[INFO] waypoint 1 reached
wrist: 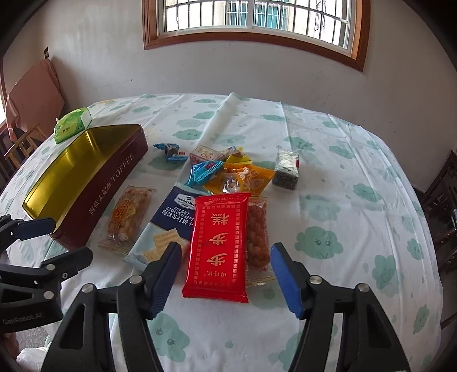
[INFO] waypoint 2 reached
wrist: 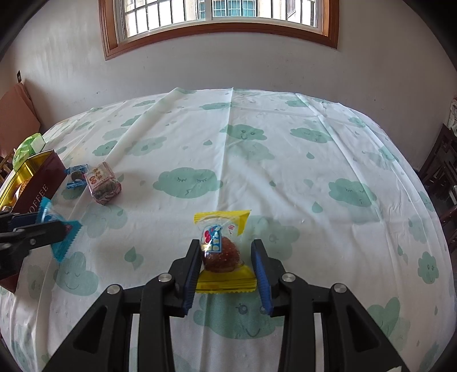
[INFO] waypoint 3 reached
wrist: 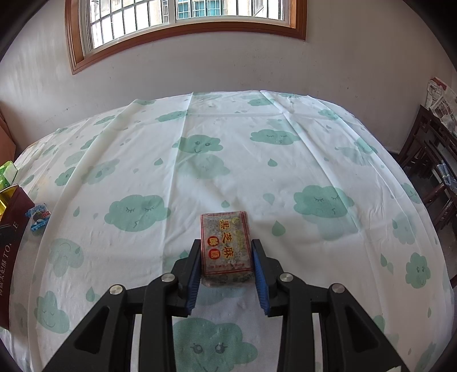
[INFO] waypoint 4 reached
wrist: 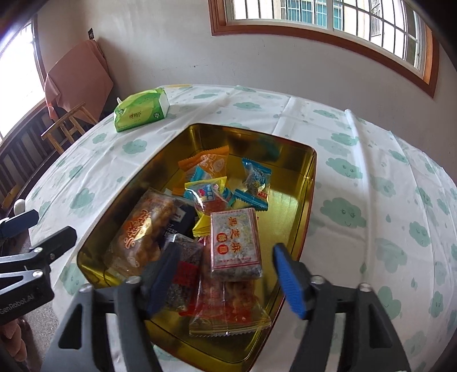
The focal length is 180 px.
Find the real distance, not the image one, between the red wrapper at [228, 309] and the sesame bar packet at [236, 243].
That's roughly 5.0 centimeters.
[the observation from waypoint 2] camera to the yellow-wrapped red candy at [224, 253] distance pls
The camera is 9.9 centimeters from the yellow-wrapped red candy at [224, 253].
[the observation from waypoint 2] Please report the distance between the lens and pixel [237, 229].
11.3 centimeters or so.
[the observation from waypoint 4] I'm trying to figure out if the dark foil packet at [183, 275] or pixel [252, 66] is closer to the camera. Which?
The dark foil packet at [183, 275] is nearer.
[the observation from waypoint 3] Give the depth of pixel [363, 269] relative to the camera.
Roughly 10.8 centimeters.
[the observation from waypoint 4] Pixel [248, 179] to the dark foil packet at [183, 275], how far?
That's roughly 13.0 centimeters.
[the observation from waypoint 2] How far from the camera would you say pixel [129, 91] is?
I'd estimate 98.4 centimeters.
